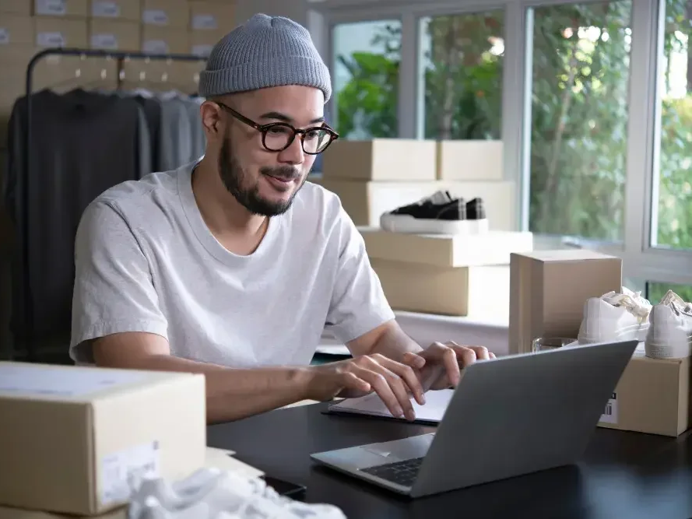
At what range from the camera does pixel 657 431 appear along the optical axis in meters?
1.55

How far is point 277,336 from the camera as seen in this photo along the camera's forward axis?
6.41ft

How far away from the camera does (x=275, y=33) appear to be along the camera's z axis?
1826mm

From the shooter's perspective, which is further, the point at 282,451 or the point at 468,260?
the point at 468,260

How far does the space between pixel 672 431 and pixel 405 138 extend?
2.50m

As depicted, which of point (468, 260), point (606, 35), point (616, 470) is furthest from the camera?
point (606, 35)

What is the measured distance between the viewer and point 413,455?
1.33 metres

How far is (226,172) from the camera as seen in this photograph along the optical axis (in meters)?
1.85

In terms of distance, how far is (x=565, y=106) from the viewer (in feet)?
11.1

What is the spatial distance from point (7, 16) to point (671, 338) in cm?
318

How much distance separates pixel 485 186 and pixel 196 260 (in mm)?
1673

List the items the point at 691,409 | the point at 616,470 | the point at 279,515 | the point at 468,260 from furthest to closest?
the point at 468,260
the point at 691,409
the point at 616,470
the point at 279,515

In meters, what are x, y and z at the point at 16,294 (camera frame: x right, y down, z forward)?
(-1.32, 0.14, 4.00)

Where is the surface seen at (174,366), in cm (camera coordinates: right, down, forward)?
(-27, 17, 158)

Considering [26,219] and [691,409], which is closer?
[691,409]

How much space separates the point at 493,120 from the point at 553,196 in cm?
39

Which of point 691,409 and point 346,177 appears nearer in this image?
point 691,409

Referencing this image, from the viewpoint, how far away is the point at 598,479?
50.6 inches

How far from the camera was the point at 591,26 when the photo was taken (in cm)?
327

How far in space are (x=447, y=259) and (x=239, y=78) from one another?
3.58ft

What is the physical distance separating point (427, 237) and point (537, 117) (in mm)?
962

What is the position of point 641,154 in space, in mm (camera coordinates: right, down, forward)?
(920, -328, 3129)

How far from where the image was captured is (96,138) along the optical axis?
3.74m
